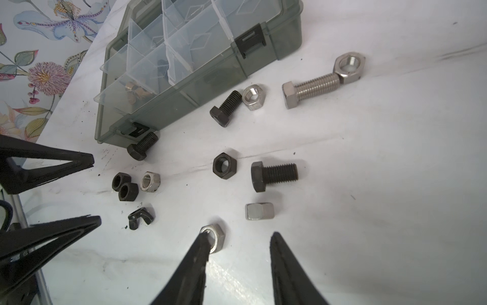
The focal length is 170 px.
EE-frame delta to the silver nut at (x=350, y=62):
110 millimeters to the right, 79 millimeters up, 113 millimeters forward
the smoky-grey plastic organizer box at (x=186, y=48) camera distance:
224 millimeters
wrist-cam fingertip alignment to the smoky-grey plastic organizer box at (x=186, y=48):
63 millimeters to the left, 91 millimeters up
forward reach from the fingertips to the short black bolt at (x=281, y=173):
60 millimeters
